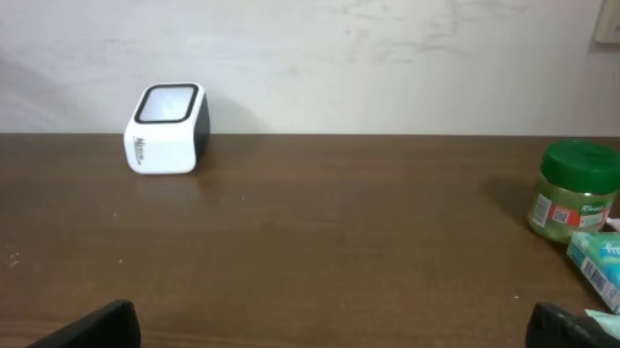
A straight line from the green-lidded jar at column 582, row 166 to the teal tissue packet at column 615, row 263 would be 87 mm long.
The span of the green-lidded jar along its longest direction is 99 mm.
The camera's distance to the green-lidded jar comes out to 348 mm.
